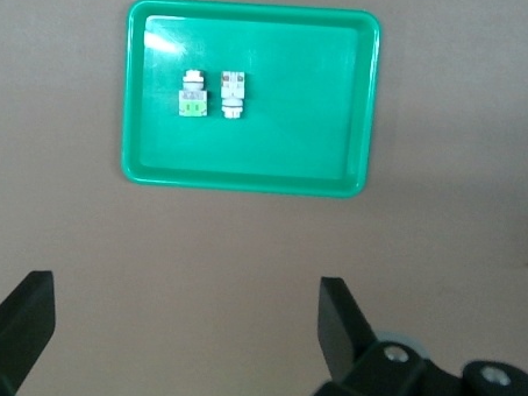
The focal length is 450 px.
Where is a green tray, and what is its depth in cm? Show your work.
Pixel: (298, 141)
Edge pixels: (125, 89), (372, 105)
Size in pixels = √((372 − 125)² + (105 − 89)²) = 248 px
Actual size ≈ 33.8 cm
Distance from the camera = focal length × actual size / size in pixels = 450 × 33.8 / 248 = 61.3 cm
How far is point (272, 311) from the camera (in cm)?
67.4
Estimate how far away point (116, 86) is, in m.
0.64
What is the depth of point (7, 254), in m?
0.67
